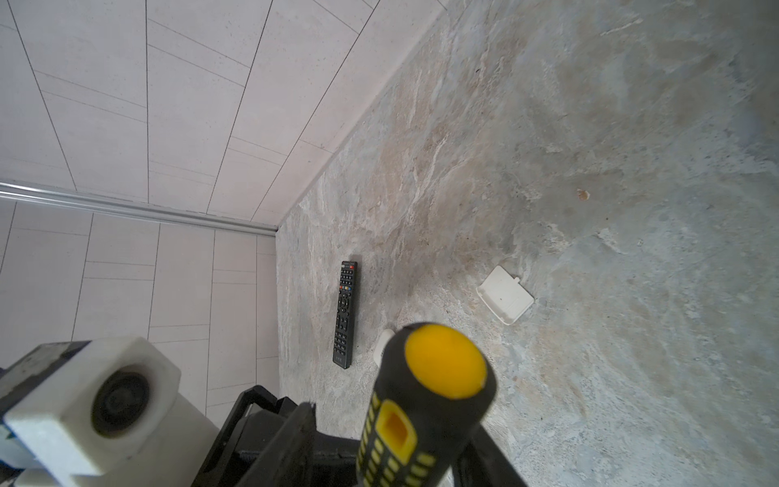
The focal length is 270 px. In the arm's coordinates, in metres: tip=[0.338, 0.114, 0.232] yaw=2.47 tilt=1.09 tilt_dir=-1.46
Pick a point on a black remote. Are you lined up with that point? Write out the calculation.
Black remote: at (347, 285)
Spot straight below the gripper: (586, 363)
Gap right in the image ≈ -0.335 m
Gap up in the image ≈ 0.095 m
Image right, in the arm's axes = (cos(yaw), sin(yaw)) = (cos(2.47), sin(2.47)) = (-0.783, 0.622)
Image up, in the arm's axes = (-sin(yaw), cos(yaw)) = (-0.622, -0.783)
Move = gap right · image right + gap up · image up = -0.335 · (-0.783, 0.622) + 0.095 · (-0.622, -0.783) = (0.203, -0.283) m
New position = tip + move = (0.338, 0.114) + (0.203, -0.283) = (0.541, -0.169) m
Distance to move = √(0.203² + (-0.283)²) = 0.348 m
Lined up (within 0.02 m)? 0.348 ≥ 0.02, so no
